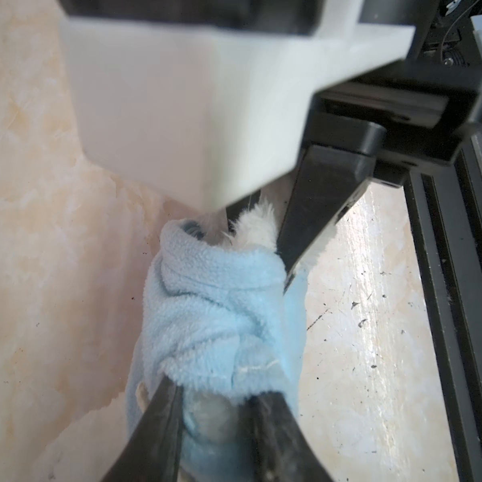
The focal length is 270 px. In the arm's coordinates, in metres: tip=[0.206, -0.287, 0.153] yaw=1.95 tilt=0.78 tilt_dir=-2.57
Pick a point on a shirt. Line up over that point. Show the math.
Shirt: pixel (217, 317)
Spot straight below the gripper: (213, 385)
Error right in the picture: about 0.003 m
Error up in the picture: about 0.021 m
Picture right, in the arm's axes = (cos(yaw), sin(yaw)) = (cos(1.95), sin(1.95)) = (-0.370, 0.929)
Picture up, in the arm's axes = (-sin(yaw), cos(yaw)) = (-0.929, -0.370)
Move = error right * picture right + error up * picture up = 0.003 * (-0.370, 0.929) + 0.021 * (-0.929, -0.370) = (-0.021, -0.005) m
Goal = tip + move = (0.206, -0.287) + (-0.021, -0.005) = (0.185, -0.292) m
Distance to move = sqrt((-0.021)^2 + (-0.005)^2) = 0.022 m
Lined up before the move (within 0.02 m)? 0.022 >= 0.02, so no
